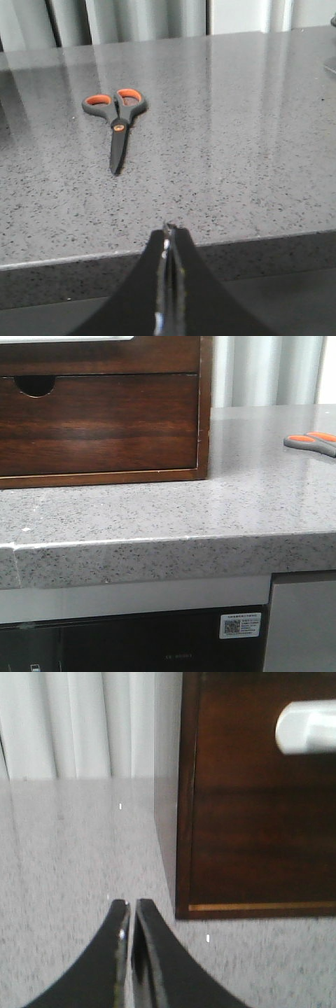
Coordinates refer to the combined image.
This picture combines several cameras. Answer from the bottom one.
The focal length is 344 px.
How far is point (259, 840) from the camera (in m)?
0.285
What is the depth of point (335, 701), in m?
0.238
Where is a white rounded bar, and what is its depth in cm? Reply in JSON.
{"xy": [317, 724], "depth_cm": 23.7}
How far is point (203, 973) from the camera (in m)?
0.073
